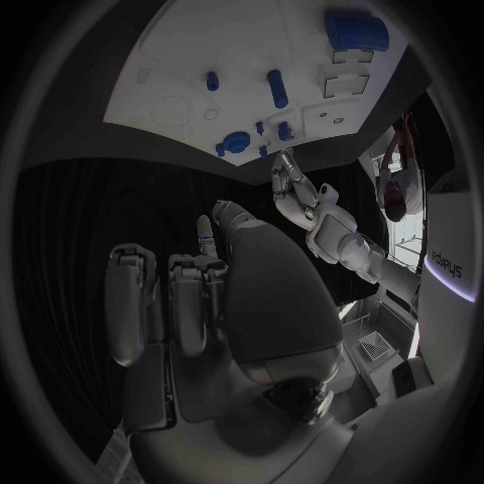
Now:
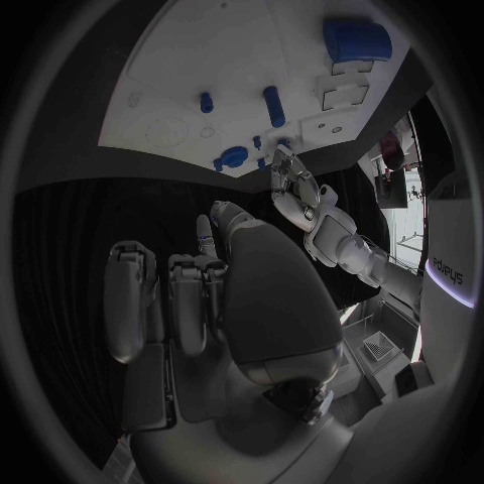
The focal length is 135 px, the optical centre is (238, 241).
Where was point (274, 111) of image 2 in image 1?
[278, 94]
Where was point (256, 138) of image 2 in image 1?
[259, 124]
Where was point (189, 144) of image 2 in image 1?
[192, 126]
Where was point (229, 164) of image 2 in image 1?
[231, 150]
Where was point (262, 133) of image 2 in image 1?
[265, 119]
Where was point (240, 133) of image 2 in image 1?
[243, 117]
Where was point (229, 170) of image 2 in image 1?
[231, 157]
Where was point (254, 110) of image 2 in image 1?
[258, 93]
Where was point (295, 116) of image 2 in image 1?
[298, 103]
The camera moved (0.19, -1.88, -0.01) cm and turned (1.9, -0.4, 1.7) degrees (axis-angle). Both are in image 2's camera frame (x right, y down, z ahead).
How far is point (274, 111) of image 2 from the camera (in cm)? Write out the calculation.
Same point in image 1: (278, 94)
Lens distortion: too large to triangulate
Estimated depth ≈ 11.6 cm
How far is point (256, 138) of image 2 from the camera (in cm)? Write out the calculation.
Same point in image 1: (259, 124)
Lens distortion: too large to triangulate
Estimated depth ≈ 23.4 cm
